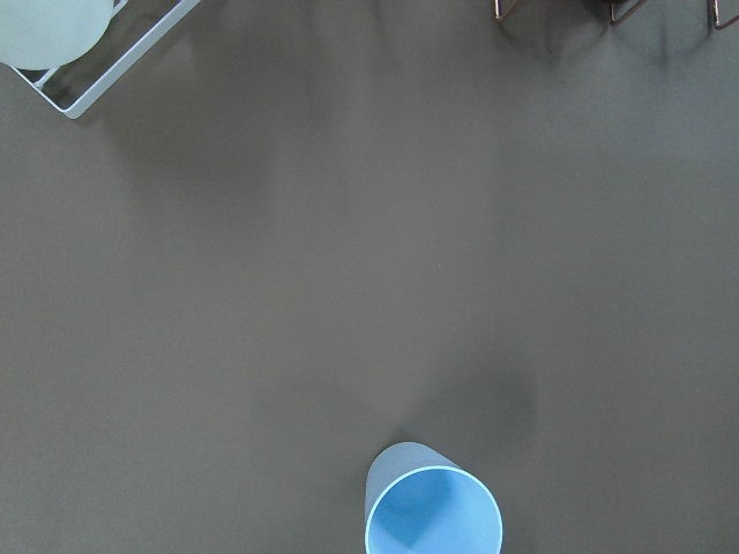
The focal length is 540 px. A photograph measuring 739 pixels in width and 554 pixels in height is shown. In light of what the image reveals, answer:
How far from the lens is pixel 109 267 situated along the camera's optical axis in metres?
0.35

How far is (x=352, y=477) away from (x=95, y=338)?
0.20 meters

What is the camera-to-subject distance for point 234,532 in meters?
0.36

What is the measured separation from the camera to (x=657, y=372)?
0.40 metres

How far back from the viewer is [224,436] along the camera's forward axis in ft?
1.19

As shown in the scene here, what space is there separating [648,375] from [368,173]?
0.834 ft

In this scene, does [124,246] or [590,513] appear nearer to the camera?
[124,246]

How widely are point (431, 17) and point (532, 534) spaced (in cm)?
37.9

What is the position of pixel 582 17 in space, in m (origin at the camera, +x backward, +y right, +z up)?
(-0.400, 0.159, 0.196)

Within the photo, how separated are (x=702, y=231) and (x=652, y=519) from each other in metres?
0.22

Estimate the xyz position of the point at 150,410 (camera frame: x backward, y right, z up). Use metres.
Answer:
(-0.356, -0.145, -0.086)

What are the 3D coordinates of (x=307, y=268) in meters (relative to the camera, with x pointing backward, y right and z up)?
(-0.371, -0.043, 0.008)

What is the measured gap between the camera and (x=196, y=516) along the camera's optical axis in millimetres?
357

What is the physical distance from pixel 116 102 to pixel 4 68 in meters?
0.07

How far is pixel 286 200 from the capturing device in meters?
0.37

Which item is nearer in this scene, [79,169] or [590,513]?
[79,169]

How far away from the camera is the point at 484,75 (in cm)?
39.0

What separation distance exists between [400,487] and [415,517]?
0.02m

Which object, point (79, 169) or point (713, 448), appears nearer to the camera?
point (79, 169)

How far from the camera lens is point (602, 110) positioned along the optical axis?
400mm

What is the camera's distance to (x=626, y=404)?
395 millimetres
